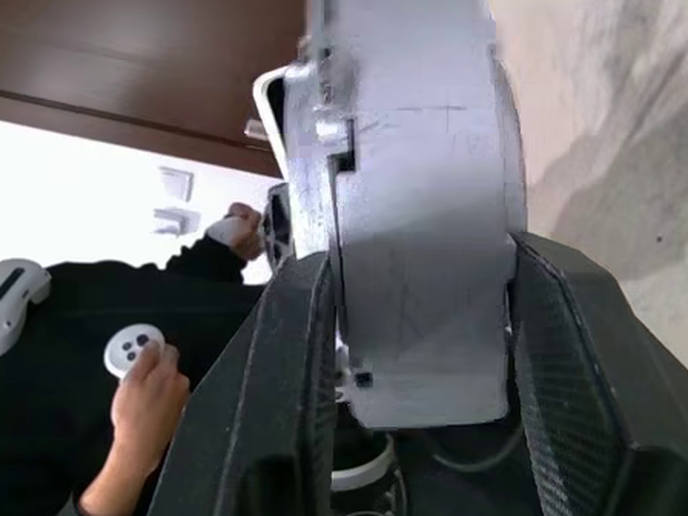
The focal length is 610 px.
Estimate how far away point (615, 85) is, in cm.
30.8
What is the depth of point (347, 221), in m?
0.09
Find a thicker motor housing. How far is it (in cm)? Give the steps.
Position in the image: (427, 192)
Opposite edges: (290, 204), (523, 189)
Apparent size = √((523 − 290)² + (204 − 189)²) = 233 px
Real size ≈ 3.8 cm
Depth = focal length × real size ÷ apparent size = 610 × 3.8 ÷ 233 = 9.9 cm
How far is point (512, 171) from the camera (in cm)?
9.3
